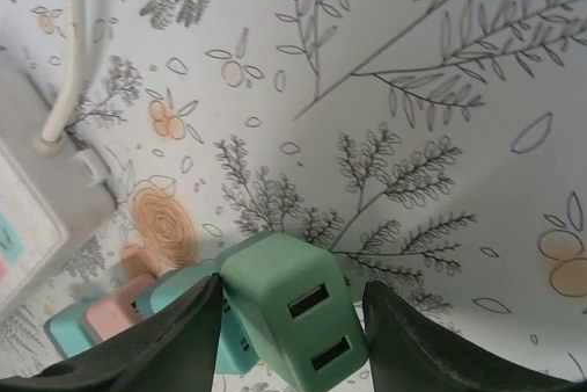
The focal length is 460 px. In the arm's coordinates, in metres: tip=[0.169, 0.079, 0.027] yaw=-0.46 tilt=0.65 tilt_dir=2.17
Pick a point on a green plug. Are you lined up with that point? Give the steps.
Green plug: pixel (293, 311)
Spot straight below the gripper: (292, 287)
Error right in the picture ≈ 0.013 m
Error up in the picture ≈ 0.008 m (measured in the arm's xy plane; from this camera angle, the point appears below the landing spot)
Picture right, in the arm's axes = (cos(yaw), sin(yaw)) = (cos(-0.46), sin(-0.46)) = (0.896, -0.444)
Picture up, in the arm's axes = (-sin(yaw), cos(yaw)) = (0.444, 0.896)
Move = error right · picture right + error up · picture up = 0.013 · (0.896, -0.444) + 0.008 · (0.444, 0.896) = (0.015, 0.001) m
New position = tip + move = (0.169, 0.079) + (0.015, 0.001) = (0.184, 0.080) m
Length of the move = √(0.015² + 0.001²) = 0.015 m
Lined up (within 0.02 m)? 0.015 < 0.02, so yes
